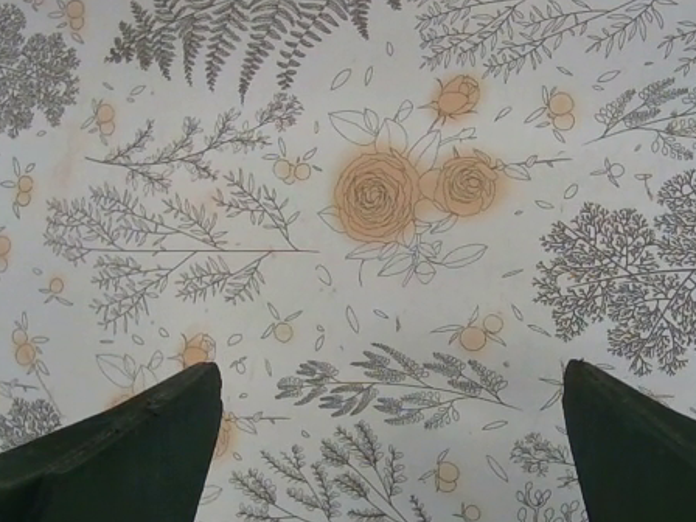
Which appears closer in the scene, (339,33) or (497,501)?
(497,501)

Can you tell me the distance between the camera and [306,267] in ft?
0.945

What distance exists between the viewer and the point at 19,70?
34.8 cm

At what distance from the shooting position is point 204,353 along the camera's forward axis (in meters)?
0.303

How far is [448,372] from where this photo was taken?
264 millimetres

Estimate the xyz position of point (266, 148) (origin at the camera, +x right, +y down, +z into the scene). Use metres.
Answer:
(-0.038, -0.053, 0.298)

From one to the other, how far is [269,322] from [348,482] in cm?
8.3

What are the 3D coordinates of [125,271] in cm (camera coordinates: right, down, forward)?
(-11.3, 0.6, 32.0)

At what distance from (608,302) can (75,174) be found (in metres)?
0.272

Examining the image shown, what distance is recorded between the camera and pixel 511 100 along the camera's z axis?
26.2cm

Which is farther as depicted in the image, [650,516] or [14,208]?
[14,208]

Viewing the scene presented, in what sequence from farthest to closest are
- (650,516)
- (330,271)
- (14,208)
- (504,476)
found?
1. (14,208)
2. (330,271)
3. (504,476)
4. (650,516)

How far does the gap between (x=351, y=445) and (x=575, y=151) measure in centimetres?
16.2

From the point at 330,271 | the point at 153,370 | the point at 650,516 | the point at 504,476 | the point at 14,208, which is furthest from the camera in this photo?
the point at 14,208

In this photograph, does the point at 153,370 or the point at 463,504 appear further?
the point at 153,370

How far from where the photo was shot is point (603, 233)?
247 millimetres

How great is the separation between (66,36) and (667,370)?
1.109 ft

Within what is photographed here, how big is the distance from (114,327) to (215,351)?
0.193 ft

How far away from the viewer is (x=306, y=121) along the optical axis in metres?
0.293

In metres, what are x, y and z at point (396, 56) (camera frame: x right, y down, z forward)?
(0.023, -0.092, 0.280)

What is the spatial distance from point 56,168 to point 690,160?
0.308 metres

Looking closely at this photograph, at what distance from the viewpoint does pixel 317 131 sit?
0.952 feet

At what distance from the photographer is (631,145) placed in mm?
245
